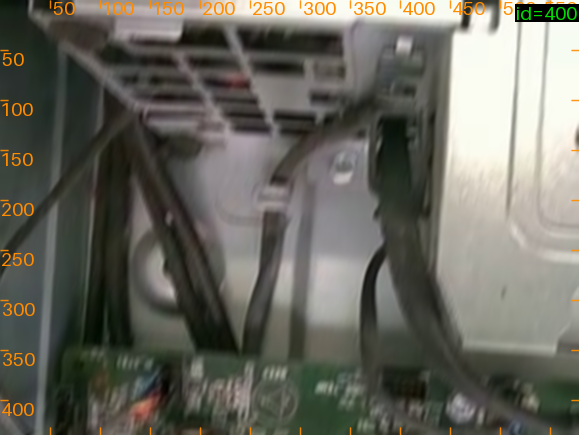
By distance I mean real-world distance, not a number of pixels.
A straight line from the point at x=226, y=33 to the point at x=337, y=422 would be 10.8 centimeters long.
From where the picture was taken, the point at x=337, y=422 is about 20.2 centimeters away.
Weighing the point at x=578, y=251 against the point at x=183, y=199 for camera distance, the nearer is the point at x=578, y=251.
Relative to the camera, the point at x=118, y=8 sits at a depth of 13.8 centimeters.
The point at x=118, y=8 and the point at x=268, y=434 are 11.7 centimeters apart.
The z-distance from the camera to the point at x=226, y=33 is 14.5 centimeters.
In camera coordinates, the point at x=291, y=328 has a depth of 22.1 centimeters.
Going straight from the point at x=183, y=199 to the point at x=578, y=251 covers 13.5 centimeters.
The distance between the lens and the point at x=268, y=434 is 20.4 centimeters.
